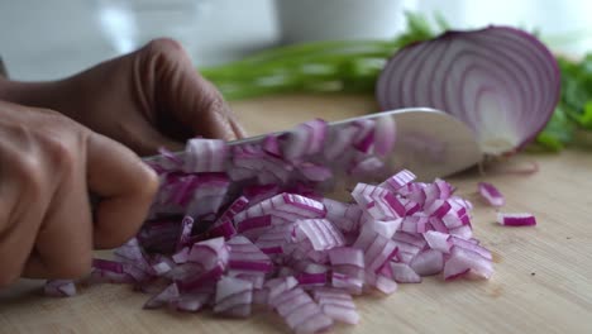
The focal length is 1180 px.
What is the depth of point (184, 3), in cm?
81.0
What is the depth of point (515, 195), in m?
0.523
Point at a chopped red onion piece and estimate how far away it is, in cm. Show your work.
Location: (318, 233)
Edge pixels: (294, 228), (344, 241)
Apparent size = sqrt((344 - 294)^2 + (241 - 228)^2) = 52 px
Actual size ≈ 2.0 cm
Depth = focal length * actual size / apparent size = 1180 * 2.0 / 52 = 45.4 cm
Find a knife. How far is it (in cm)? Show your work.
Location: (413, 143)
Edge pixels: (144, 158), (476, 143)
Apparent size = sqrt((476 - 144)^2 + (158 - 143)^2) = 332 px
Actual size ≈ 14.6 cm
Depth = focal length * actual size / apparent size = 1180 * 14.6 / 332 = 51.9 cm
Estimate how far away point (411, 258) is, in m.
0.457
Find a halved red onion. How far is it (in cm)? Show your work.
Location: (478, 82)
Edge pixels: (382, 70), (558, 95)
Apparent size = sqrt((558 - 382)^2 + (95 - 70)^2) = 178 px
Actual size ≈ 8.7 cm
Depth = focal length * actual size / apparent size = 1180 * 8.7 / 178 = 57.7 cm
